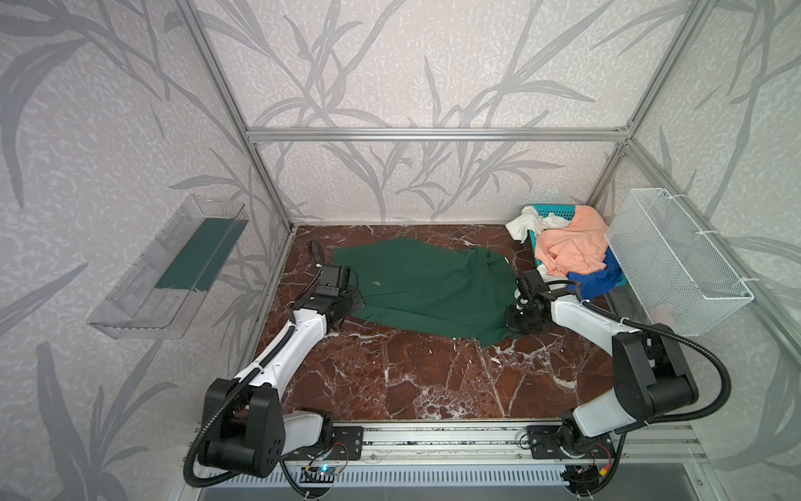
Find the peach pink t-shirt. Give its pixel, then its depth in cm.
(578, 247), 103.5 cm
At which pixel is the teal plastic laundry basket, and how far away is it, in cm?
(567, 212), 117.3 cm
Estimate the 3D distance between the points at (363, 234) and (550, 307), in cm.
77.6
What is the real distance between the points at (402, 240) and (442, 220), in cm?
20.3
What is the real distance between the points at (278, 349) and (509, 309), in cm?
59.2
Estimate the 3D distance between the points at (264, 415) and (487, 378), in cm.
61.1
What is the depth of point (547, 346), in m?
0.918
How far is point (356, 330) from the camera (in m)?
0.950
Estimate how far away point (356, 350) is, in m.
0.910
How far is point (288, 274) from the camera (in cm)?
108.9
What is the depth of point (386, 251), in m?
1.106
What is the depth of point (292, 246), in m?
1.170
